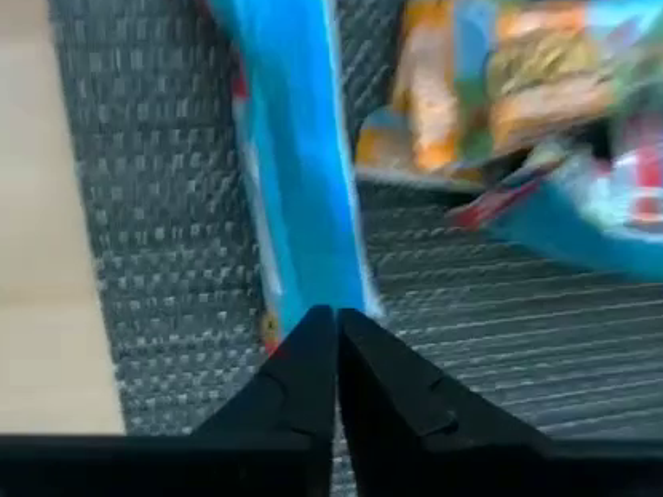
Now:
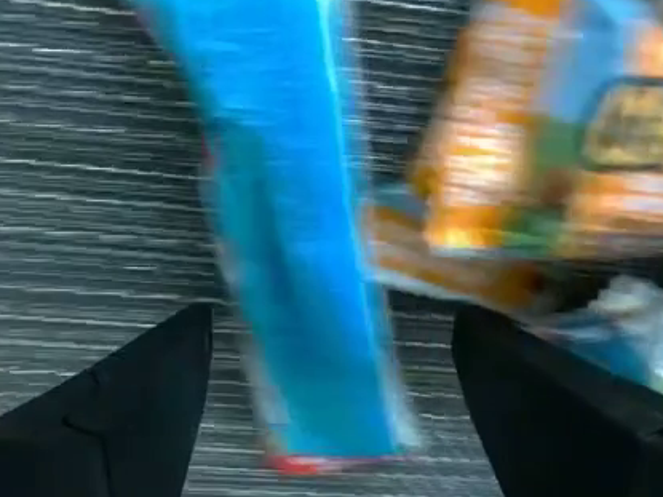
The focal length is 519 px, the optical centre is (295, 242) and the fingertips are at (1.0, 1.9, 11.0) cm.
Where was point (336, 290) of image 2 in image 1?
[327, 176]
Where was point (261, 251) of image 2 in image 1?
[277, 152]
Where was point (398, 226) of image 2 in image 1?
[385, 142]
